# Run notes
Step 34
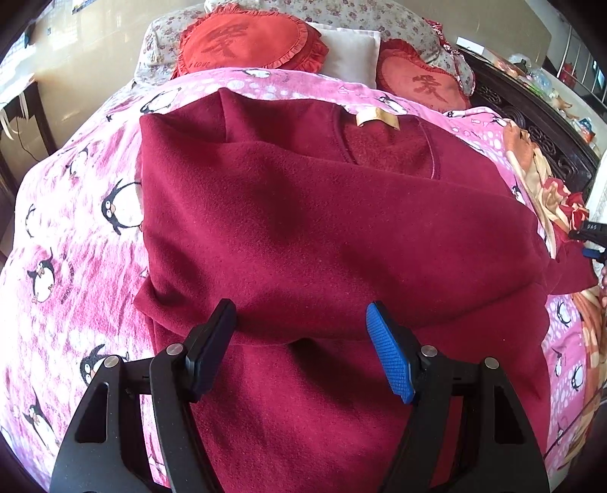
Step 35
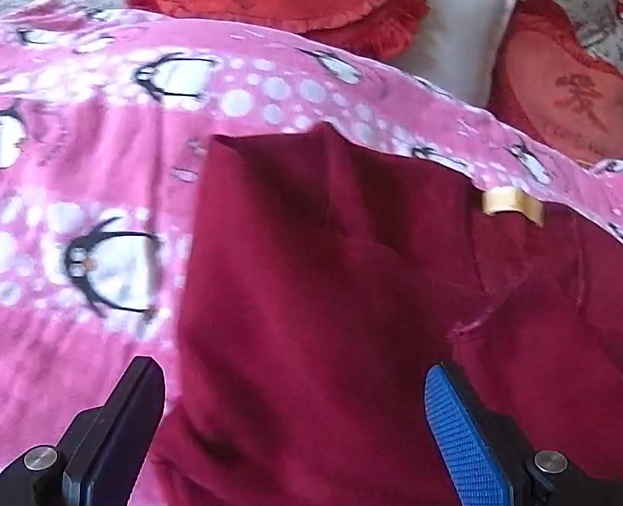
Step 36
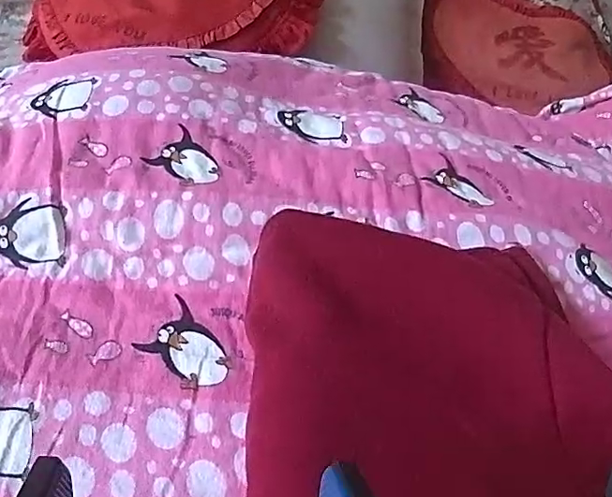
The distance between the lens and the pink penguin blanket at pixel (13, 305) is 30 centimeters.
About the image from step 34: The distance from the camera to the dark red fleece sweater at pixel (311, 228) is 13 centimeters.
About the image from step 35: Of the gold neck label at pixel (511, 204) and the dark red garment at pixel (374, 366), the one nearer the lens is the dark red garment.
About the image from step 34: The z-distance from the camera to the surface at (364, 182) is 14 centimeters.
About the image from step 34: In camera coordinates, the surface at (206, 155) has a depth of 13 centimeters.
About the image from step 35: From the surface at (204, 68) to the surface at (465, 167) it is 20 centimeters.
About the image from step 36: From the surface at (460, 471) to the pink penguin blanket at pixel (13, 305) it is 25 centimeters.
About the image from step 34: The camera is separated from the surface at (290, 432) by 10 centimeters.
